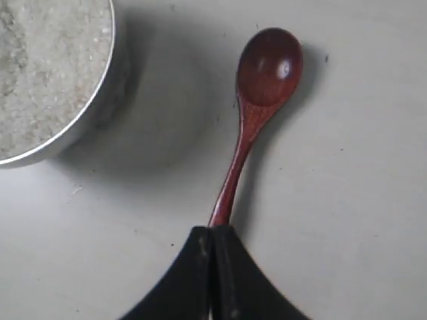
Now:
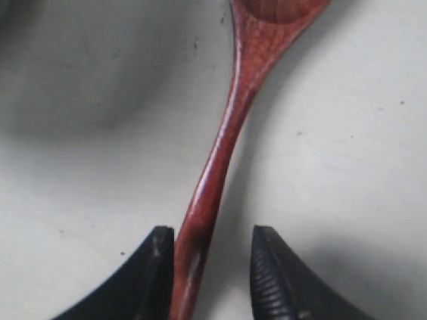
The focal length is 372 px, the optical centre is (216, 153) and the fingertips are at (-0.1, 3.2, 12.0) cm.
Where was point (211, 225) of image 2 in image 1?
[226, 223]
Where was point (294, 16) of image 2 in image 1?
[272, 102]
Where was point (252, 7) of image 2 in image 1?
[249, 98]
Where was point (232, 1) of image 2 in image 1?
[238, 95]
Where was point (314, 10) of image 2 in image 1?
[283, 99]
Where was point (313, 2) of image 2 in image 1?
[283, 94]
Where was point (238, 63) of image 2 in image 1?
[241, 128]
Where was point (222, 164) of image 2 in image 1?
[232, 185]
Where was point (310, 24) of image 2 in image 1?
[281, 106]
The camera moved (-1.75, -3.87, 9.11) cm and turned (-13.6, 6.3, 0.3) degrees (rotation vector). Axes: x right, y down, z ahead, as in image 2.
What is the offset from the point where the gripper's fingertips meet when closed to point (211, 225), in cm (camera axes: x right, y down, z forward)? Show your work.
Same point in image 1: (226, 223)
Lens distortion: small
With the camera's turn undone = (226, 223) rotated by (13.6, -6.3, -0.3) degrees = (185, 134)
Shift in y = 134 − 225 = -91 px
Pixels from centre = 134 − 153 = -19 px
Depth = (focal length × move down − pixels from centre × move ahead) ÷ shift = (372 × (-3.87) − (-19) × 9.11) ÷ (-91) = (-1439.64 − (-173.09)) ÷ (-91) = -1266.55 ÷ (-91) = 13.9 cm
Right of the camera = (x − centre x) × depth ÷ focal length = (211 − 216) × 13.9 ÷ 372 = -0.2 cm
Down from the camera = (y − centre y) × depth ÷ focal length = (225 − 153) × 13.9 ÷ 372 = 2.7 cm
From the fingertips = (right, down, depth) − fingertips = (-0.2, 2.7, 13.9) − (-0.1, 3.2, 12.0) = (-0.1, -0.5, 1.9) cm
Would closing now pinch that exact spot? no
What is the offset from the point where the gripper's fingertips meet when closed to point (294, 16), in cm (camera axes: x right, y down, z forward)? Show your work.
Same point in image 1: (272, 102)
Lens distortion: small
With the camera's turn undone = (272, 102) rotated by (13.6, -6.3, -0.3) degrees = (232, 8)
Shift in x = 232 − 294 = -62 px
Pixels from centre = 232 − 216 = 16 px
Depth = (focal length × move right − pixels from centre × move ahead) ÷ shift = (372 × (-1.75) − 16 × 9.11) ÷ (-62) = (-651 − 145.76) ÷ (-62) = -796.76 ÷ (-62) = 12.9 cm
Right of the camera = (x − centre x) × depth ÷ focal length = (294 − 216) × 12.9 ÷ 372 = 2.7 cm
Down from the camera = (y − centre y) × depth ÷ focal length = (16 − 153) × 12.9 ÷ 372 = -4.8 cm
From the fingertips = (right, down, depth) − fingertips = (2.7, -4.8, 12.9) − (-0.1, 3.2, 12.0) = (2.8, -8.0, 0.9) cm
Would closing now pinch that exact spot? no
